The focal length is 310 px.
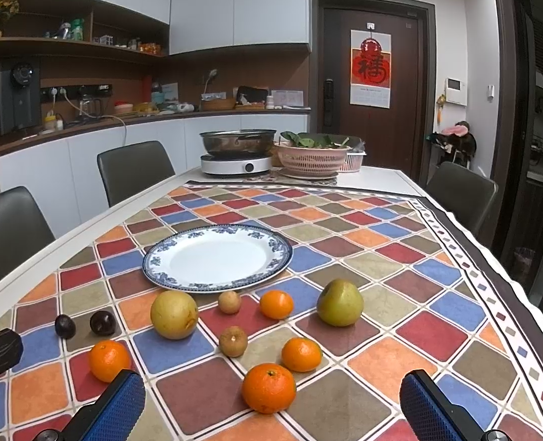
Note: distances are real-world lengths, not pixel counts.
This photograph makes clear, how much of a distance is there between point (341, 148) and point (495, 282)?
0.68m

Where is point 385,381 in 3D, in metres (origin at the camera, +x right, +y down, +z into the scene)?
(0.102, 0.137, 0.232)

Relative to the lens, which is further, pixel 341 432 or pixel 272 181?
pixel 272 181

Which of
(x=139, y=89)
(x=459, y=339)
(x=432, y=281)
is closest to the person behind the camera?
(x=459, y=339)

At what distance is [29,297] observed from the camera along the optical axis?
13.78 inches

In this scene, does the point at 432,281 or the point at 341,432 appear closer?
the point at 341,432

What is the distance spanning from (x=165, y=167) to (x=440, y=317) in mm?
1161

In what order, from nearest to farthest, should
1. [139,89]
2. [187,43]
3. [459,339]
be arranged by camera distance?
[459,339] < [187,43] < [139,89]

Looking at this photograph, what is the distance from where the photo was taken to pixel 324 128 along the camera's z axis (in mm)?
2504

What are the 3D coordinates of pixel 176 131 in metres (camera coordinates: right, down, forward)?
(-0.653, -0.643, 2.052)

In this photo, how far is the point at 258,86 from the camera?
90.22 inches

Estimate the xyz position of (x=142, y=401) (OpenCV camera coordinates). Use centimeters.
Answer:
(-5.0, 6.6, 9.5)

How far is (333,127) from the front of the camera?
2.49 m

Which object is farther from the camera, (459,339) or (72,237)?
(72,237)

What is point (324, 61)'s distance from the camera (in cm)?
232.4

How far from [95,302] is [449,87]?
261.4cm

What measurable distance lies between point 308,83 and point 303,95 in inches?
4.45

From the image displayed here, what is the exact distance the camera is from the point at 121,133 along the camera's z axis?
1465 millimetres

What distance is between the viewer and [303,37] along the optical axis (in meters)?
1.86

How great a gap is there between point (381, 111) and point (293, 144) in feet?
5.48

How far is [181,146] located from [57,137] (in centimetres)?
114.5

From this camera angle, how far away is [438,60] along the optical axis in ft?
6.47

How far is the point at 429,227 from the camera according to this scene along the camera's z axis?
618 millimetres
